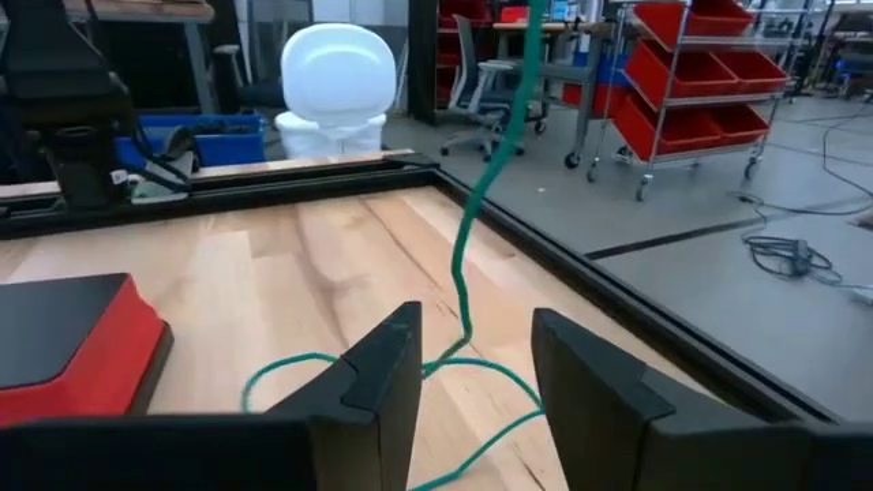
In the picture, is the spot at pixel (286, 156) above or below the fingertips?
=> Above
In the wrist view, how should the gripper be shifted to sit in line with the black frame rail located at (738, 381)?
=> Right by 154 millimetres, then down by 98 millimetres
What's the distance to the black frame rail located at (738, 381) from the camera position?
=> Approximately 240 millimetres
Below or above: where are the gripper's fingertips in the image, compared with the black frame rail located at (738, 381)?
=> Above
